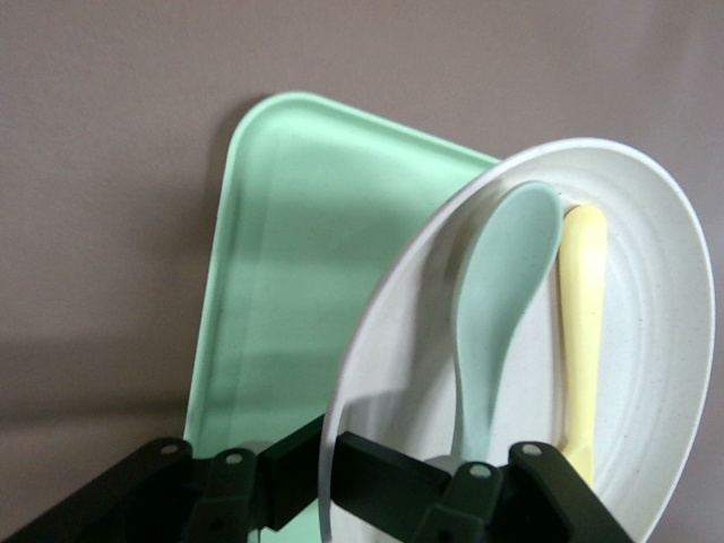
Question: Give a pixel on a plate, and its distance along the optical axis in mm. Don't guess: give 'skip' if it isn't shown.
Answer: (668, 339), 201 mm

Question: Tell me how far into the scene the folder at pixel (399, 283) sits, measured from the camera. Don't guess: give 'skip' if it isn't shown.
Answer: skip

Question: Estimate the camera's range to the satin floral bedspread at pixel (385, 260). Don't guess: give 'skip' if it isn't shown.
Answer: skip

